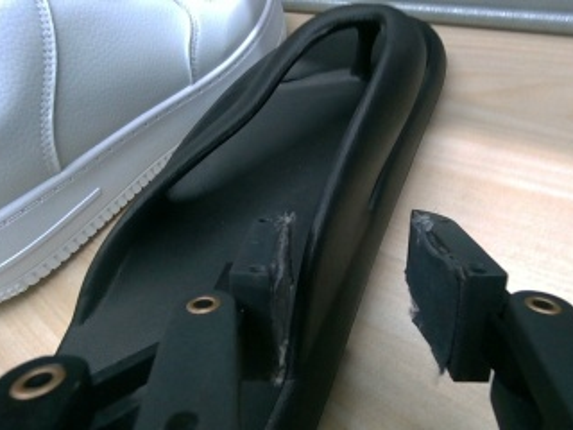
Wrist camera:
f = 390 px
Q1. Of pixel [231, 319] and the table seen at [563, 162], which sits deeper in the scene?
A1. The farther one is the table seen at [563, 162].

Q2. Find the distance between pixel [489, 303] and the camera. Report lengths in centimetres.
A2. It's roughly 6.8 centimetres from the lens.

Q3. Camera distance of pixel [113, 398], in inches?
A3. 2.5 inches.

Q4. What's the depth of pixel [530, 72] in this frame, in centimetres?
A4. Around 19.8 centimetres.

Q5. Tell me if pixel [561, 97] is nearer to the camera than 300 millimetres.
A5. yes

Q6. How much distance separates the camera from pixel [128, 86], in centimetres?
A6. I'd say 18.9 centimetres.

